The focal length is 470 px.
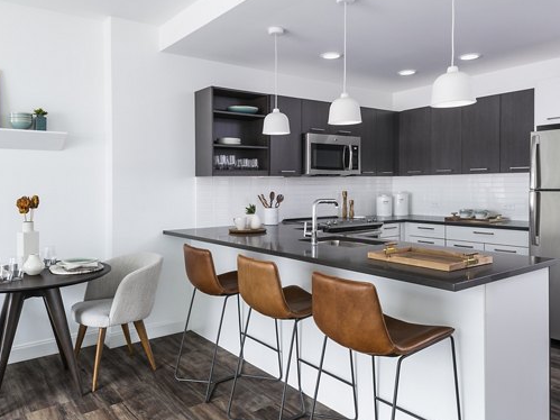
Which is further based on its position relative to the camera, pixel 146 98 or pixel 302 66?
pixel 302 66

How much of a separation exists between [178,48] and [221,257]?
1.82 m

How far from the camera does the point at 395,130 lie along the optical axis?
5822mm

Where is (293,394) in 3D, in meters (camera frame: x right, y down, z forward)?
(0.09, 1.18, 3.00)

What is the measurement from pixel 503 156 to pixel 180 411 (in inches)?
153

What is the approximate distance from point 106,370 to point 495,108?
433 centimetres

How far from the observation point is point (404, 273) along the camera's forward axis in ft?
6.87

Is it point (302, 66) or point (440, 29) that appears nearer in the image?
point (440, 29)

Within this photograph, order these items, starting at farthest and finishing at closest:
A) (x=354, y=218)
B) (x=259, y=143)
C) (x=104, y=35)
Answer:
(x=354, y=218)
(x=259, y=143)
(x=104, y=35)

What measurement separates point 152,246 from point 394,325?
2514mm

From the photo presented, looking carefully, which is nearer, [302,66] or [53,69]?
[53,69]

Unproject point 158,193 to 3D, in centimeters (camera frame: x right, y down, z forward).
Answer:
(-106, -14, 412)

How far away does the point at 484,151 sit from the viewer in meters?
4.94

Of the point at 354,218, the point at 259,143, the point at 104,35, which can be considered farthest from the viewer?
the point at 354,218

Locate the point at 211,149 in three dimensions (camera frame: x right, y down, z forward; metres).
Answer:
(-0.60, -0.52, 4.10)

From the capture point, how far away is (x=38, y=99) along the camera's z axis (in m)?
3.60

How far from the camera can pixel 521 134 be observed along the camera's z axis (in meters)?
4.62

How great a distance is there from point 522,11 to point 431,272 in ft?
7.52

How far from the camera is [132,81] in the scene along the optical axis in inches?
155

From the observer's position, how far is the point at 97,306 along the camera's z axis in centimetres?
327

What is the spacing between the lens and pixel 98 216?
392 centimetres

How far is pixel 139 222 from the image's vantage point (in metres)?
4.02

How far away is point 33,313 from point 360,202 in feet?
12.4
